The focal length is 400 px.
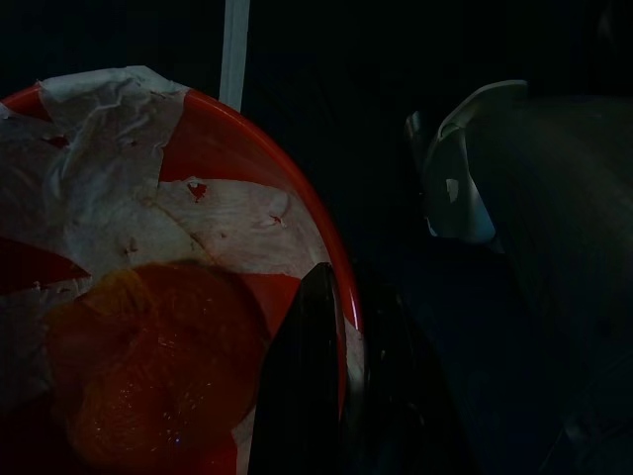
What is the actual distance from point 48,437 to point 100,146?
0.323 ft

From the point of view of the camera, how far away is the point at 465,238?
0.928 ft

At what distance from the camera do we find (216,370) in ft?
0.40

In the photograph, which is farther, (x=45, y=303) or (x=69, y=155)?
(x=45, y=303)

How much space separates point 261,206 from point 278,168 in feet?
0.12

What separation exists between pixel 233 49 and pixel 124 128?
57.9cm

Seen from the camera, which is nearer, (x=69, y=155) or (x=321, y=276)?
(x=321, y=276)

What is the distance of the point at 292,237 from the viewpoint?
0.408 feet

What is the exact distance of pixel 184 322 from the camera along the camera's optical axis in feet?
0.41

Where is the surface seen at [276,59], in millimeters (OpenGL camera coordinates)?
(-69, 273, -626)

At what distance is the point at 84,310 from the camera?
0.13m

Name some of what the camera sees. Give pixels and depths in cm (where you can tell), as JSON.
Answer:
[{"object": "red bowl", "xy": [248, 149]}, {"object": "orange fruit", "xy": [138, 365], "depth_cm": 12.1}]

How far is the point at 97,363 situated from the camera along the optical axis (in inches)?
4.93

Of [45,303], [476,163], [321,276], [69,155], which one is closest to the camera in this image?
[321,276]

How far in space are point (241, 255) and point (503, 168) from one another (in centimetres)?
13.9

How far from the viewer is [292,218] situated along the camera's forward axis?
0.12 m

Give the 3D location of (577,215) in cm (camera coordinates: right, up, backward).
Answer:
(8.8, 0.7, -13.8)

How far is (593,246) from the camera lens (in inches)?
5.04
